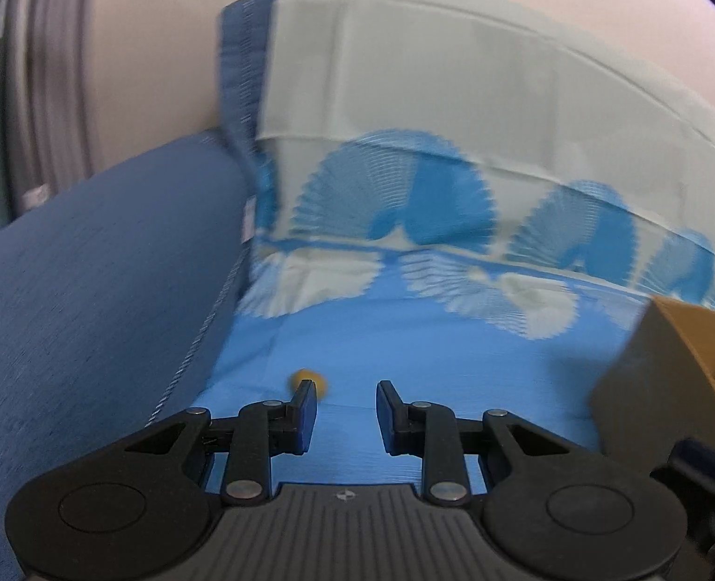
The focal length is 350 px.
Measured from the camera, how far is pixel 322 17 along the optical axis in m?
0.358

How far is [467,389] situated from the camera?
1.012 feet

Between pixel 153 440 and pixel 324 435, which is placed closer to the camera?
pixel 153 440

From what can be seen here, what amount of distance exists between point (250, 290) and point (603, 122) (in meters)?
0.577

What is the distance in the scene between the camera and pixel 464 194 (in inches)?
17.38

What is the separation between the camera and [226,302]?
35.4 cm

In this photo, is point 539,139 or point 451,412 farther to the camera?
point 539,139

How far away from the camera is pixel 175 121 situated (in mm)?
589

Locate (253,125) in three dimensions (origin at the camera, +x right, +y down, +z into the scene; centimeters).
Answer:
(-13.8, -22.3, 41.6)

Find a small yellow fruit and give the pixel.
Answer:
(320, 386)

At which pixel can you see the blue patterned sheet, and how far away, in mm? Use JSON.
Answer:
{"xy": [404, 347], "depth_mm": 346}

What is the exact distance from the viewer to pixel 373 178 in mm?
432

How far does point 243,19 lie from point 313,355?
1.479ft

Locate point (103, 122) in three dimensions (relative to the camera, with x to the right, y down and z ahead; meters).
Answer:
(-0.581, -0.399, 0.575)

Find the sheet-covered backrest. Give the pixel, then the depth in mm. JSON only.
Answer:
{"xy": [451, 132], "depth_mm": 412}

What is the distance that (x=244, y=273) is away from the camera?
0.420 metres

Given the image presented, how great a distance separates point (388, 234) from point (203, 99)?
1.540 ft

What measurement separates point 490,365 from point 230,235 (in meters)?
0.307

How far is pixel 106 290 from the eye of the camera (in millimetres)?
174

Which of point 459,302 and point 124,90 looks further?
point 124,90
